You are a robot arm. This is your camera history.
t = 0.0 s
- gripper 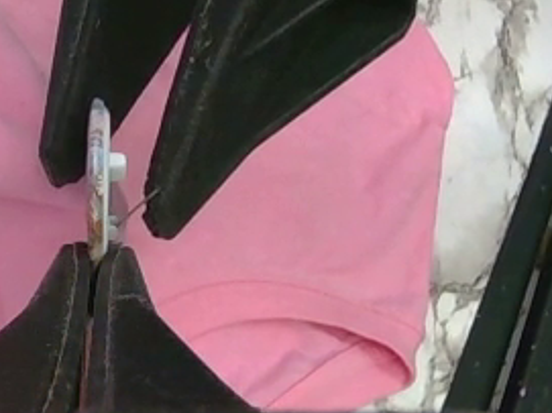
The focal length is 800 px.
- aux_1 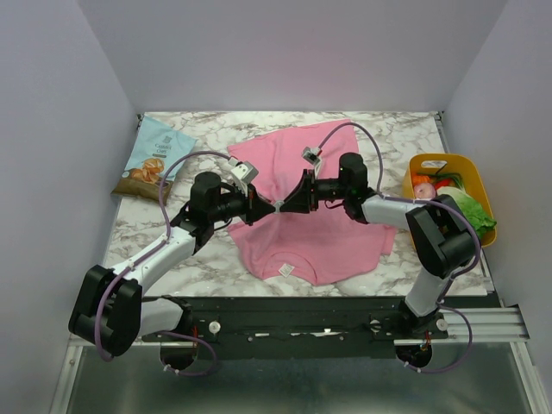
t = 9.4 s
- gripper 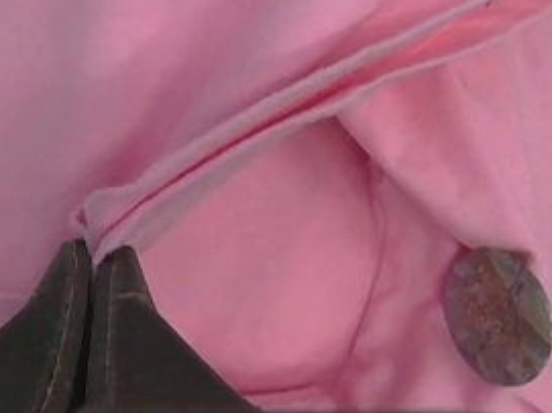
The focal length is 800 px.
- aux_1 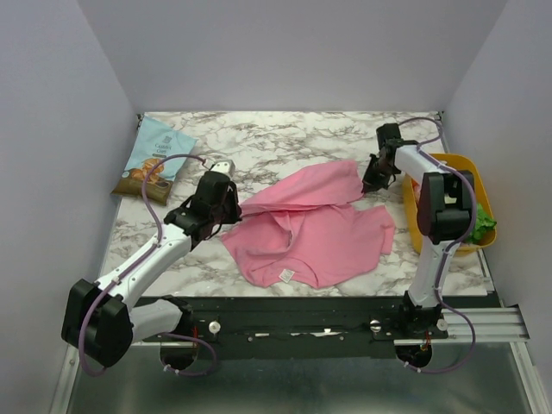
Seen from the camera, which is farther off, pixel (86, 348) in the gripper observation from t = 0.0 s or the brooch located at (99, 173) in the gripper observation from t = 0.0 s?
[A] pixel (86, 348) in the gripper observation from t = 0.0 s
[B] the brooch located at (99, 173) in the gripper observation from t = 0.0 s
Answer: B
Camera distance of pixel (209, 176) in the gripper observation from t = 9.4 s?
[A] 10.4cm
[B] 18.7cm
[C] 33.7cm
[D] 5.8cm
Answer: B
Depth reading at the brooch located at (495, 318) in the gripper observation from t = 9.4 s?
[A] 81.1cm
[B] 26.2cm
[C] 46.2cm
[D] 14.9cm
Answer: B
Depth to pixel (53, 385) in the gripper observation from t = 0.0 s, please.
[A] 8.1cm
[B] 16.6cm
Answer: A
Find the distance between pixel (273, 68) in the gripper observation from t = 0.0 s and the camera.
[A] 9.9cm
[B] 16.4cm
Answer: B
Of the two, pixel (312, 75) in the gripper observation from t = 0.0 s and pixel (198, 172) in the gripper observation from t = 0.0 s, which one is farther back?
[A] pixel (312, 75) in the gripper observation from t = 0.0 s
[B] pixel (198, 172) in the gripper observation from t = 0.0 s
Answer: A
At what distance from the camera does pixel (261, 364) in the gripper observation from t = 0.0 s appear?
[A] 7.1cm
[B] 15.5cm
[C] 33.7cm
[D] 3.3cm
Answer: C
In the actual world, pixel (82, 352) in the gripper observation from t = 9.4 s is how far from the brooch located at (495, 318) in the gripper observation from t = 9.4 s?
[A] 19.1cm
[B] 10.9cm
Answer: A
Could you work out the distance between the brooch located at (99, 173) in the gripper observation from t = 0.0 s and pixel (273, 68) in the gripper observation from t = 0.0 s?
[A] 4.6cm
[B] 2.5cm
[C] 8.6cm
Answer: A
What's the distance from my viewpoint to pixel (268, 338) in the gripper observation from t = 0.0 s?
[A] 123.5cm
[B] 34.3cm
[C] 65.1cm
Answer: B
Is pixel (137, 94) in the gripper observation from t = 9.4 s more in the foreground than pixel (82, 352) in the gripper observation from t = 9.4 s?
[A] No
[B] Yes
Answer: A
